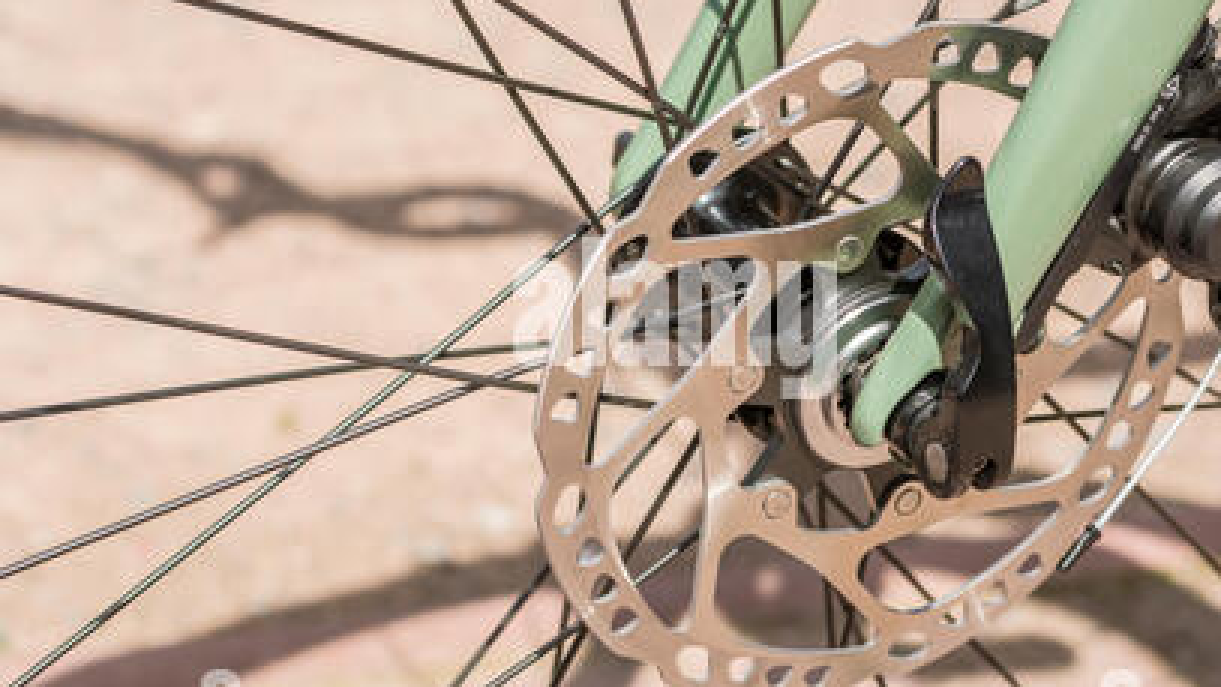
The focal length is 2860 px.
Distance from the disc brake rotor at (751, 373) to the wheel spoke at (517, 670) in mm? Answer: 111 mm.
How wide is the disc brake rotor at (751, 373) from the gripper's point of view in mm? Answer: 155 mm.
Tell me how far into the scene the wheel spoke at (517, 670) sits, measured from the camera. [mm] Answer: 670 mm.
